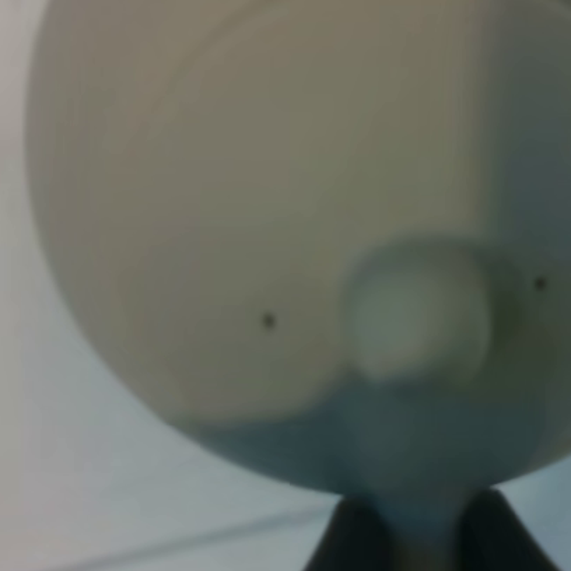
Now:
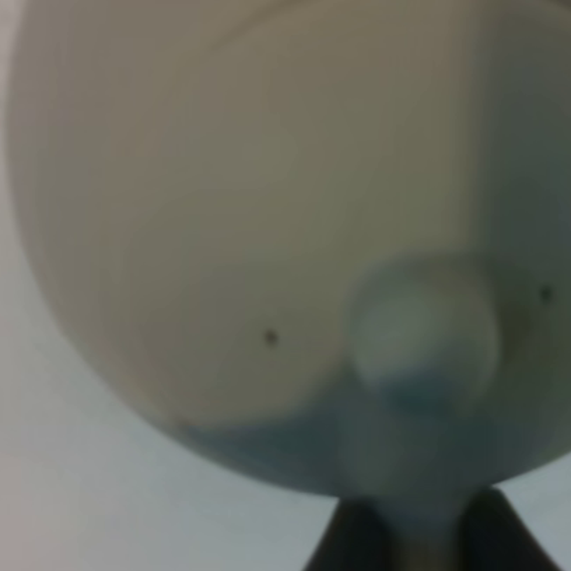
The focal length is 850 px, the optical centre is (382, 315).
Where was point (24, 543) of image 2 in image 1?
[102, 480]
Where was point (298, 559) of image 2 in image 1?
[296, 502]
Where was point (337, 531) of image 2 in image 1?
on the gripper
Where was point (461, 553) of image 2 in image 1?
on the gripper
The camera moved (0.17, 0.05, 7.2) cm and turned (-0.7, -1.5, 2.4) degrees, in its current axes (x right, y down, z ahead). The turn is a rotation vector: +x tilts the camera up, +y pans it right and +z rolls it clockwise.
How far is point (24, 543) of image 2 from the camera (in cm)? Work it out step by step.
Same point in image 1: (102, 480)
Lens distortion: small
With the camera's turn undone = (102, 480) rotated by (0.7, 1.5, -2.4) degrees = (134, 479)
Shift in x = 134 - 24 = 110 px
Pixels from centre = 134 - 382 = -248 px
Depth = (focal length · move right - pixels from centre · move ahead) / shift = (850 · 0.17 - (-248) · 7.2) / 110 = (144.5 - (-1785.6)) / 110 = 1930.1 / 110 = 17.5 cm
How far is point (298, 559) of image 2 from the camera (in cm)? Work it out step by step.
Same point in image 1: (296, 502)
Lens distortion: small
With the camera's turn undone = (296, 502) rotated by (0.7, 1.5, -2.4) degrees = (326, 494)
Shift in y = 494 - 559 = -65 px
Pixels from centre = 494 - 315 = 179 px
Depth = (focal length · move down - pixels from centre · move ahead) / shift = (850 · 0.05 - 179 · 7.2) / (-65) = (42.5 - 1288.8) / (-65) = -1246.3 / (-65) = 19.2 cm
